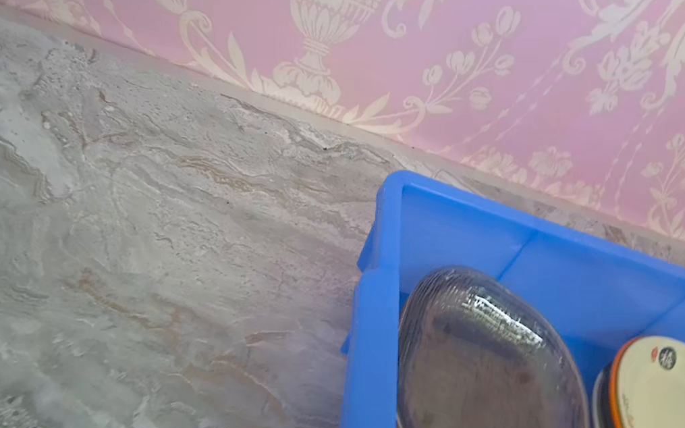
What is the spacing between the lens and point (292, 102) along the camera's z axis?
46.4 centimetres

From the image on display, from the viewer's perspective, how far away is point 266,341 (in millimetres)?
290

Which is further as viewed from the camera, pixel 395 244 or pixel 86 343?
pixel 86 343

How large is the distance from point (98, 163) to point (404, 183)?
211mm

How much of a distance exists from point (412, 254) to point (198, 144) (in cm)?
19.2

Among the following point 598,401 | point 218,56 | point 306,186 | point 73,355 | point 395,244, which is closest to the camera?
point 395,244

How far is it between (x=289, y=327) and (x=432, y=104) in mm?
266

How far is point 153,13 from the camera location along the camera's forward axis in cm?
43.3

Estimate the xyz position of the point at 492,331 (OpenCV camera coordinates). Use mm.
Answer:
(106, 77, 301)

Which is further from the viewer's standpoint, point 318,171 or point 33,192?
point 318,171

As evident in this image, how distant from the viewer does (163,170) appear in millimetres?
354

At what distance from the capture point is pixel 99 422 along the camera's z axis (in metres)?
0.242

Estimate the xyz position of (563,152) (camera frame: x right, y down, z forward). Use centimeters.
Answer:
(25.0, -6.5, 47.8)

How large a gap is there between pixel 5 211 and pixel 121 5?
211 mm

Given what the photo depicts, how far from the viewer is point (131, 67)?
414mm

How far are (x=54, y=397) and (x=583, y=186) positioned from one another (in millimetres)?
512

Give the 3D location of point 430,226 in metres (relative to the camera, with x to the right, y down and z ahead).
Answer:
(0.058, 0.008, 0.286)

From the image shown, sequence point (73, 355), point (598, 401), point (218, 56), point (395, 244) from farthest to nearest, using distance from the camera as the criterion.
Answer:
point (218, 56), point (598, 401), point (73, 355), point (395, 244)

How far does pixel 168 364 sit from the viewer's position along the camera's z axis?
0.268 metres

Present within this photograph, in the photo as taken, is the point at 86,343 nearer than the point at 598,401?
Yes

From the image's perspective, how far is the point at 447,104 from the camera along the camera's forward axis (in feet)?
1.497

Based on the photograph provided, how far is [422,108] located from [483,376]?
267 mm

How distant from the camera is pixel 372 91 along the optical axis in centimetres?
45.6
